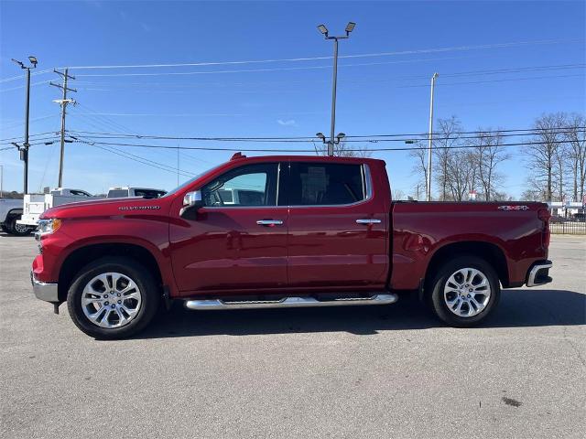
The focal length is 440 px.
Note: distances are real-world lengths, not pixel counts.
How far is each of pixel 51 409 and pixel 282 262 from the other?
8.05 feet

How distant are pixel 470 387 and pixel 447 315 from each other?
5.24 feet

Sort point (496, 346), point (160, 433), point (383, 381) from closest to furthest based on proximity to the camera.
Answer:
point (160, 433)
point (383, 381)
point (496, 346)

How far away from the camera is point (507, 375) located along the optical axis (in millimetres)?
3807

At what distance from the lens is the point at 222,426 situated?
296cm

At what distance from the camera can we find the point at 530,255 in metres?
5.25

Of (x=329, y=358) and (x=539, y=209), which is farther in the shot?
(x=539, y=209)

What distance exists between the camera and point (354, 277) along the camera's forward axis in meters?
4.94

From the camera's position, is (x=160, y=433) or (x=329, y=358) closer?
(x=160, y=433)

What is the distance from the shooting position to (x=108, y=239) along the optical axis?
15.0ft

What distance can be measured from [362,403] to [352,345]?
49.9 inches

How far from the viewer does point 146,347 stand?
14.7ft

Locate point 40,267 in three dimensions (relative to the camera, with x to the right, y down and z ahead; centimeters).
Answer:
(-266, 51, 464)

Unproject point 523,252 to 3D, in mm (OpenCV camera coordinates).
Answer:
(2742, 398, 5227)

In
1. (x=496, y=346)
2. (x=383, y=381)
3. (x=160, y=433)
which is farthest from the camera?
(x=496, y=346)

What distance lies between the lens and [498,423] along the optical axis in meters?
3.02

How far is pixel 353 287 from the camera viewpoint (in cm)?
502

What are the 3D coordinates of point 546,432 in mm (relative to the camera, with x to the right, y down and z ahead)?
(1677, 1411, 2908)

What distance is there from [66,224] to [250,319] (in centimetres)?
236

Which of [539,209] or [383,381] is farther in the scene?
[539,209]

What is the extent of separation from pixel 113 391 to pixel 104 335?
1291mm

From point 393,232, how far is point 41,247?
378cm

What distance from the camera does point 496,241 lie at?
514 cm
